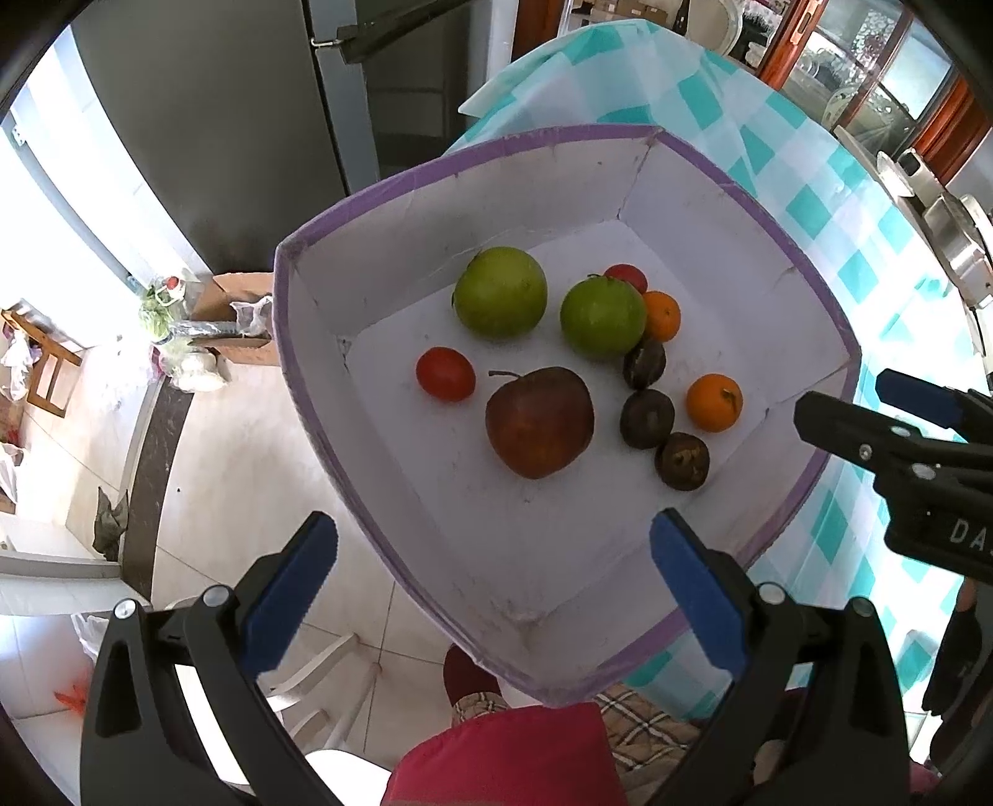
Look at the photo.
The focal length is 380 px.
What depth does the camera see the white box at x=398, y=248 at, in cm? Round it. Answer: 22 centimeters
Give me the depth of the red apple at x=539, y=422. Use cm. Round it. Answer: 20 centimeters
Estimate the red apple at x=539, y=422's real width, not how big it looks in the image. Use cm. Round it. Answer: 6 centimeters
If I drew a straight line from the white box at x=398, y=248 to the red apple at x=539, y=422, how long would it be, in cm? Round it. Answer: 14 centimeters
